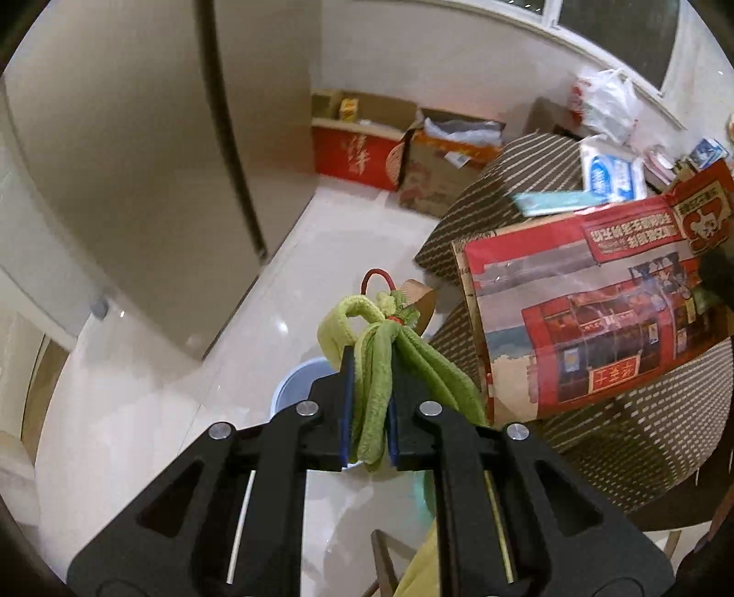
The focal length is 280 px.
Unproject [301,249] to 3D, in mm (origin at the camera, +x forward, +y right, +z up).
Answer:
(1090, -268, 139)

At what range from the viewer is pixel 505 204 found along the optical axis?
0.249 meters

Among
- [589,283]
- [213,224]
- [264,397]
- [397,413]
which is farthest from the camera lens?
[264,397]

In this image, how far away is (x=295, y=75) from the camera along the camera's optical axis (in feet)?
2.381

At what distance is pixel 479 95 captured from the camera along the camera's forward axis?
0.970m

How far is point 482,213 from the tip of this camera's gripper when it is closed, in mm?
245

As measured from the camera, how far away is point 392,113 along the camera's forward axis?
116.7 cm

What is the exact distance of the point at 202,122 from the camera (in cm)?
48.7

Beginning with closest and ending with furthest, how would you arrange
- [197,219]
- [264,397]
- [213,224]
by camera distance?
[197,219]
[213,224]
[264,397]

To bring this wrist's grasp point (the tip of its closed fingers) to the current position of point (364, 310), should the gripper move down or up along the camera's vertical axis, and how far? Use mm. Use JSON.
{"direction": "up", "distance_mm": 23}

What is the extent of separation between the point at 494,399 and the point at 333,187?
1.347 meters

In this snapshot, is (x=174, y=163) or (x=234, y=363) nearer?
(x=174, y=163)

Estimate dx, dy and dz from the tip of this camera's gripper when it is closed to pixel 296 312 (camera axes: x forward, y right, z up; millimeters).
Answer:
(806, -246, -59)

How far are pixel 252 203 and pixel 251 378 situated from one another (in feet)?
1.786

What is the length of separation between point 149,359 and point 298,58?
1.160 metres

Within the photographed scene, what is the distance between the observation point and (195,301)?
68.9 centimetres

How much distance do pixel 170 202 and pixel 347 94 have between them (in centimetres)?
105.0

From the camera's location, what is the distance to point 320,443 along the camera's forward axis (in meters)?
0.065

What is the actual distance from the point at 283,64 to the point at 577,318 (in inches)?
36.96

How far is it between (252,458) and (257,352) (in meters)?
0.866

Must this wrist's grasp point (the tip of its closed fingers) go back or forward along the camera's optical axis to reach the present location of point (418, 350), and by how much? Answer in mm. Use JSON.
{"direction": "back", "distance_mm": 28}

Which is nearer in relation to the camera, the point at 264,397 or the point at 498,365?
the point at 498,365

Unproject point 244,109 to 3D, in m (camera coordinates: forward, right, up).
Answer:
(0.592, -0.328, 0.459)

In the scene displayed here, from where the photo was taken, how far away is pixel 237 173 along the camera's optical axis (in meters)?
0.706

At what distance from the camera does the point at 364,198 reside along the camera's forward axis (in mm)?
1286

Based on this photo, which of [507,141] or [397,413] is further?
[507,141]

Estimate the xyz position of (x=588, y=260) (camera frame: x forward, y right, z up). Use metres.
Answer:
(0.100, 0.099, 0.011)
